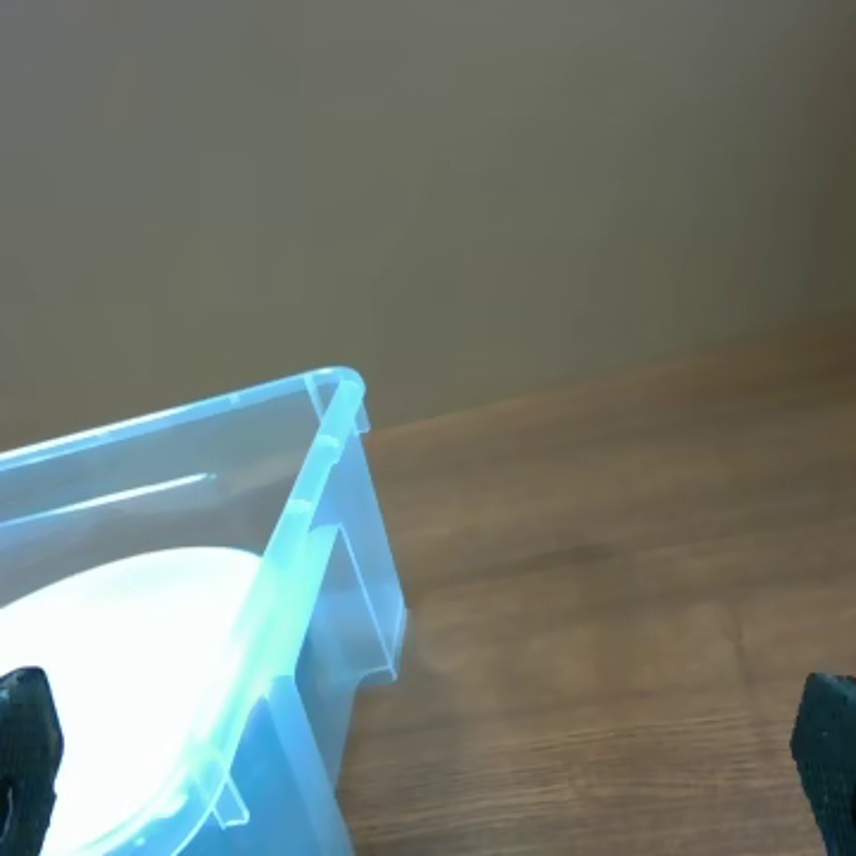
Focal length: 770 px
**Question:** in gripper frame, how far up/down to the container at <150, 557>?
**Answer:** down: 15.7 cm

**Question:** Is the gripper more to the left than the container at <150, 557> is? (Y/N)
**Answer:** N

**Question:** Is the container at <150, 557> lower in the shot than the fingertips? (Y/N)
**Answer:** N

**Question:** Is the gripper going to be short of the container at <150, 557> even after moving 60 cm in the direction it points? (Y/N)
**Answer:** N

